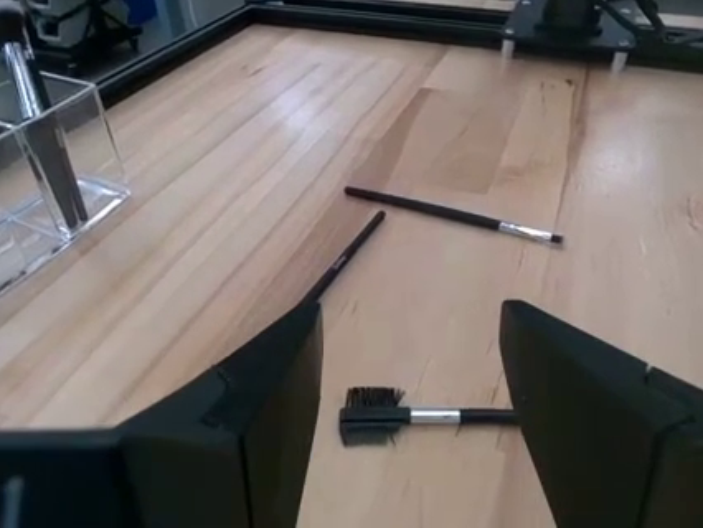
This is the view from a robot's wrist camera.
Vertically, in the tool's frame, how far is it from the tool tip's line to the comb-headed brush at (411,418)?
3.7 in down.

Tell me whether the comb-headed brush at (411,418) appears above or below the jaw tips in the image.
Below.

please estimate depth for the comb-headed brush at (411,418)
~8.8 in.

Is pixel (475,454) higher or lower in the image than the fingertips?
Lower.

